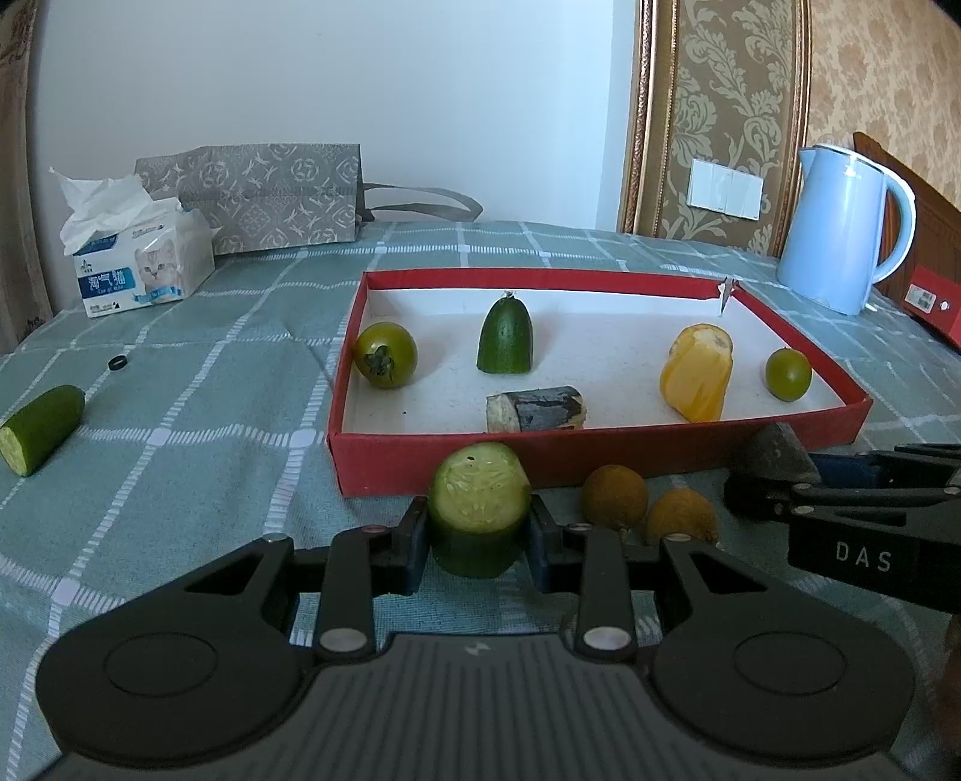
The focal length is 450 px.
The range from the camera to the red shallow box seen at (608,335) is 31.7 centimeters.
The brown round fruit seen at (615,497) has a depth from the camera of 16.3 centimeters.
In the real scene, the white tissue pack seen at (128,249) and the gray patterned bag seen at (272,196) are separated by 18.2 centimeters, point to point.
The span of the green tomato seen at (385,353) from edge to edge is 3.5 centimeters.
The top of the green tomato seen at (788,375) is 3.4 centimeters above the work surface.
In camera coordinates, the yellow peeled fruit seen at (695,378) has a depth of 22.2 centimeters.
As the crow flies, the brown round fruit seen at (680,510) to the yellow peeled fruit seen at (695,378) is 9.4 centimeters.
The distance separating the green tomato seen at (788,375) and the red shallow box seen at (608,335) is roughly 13.5 centimeters.
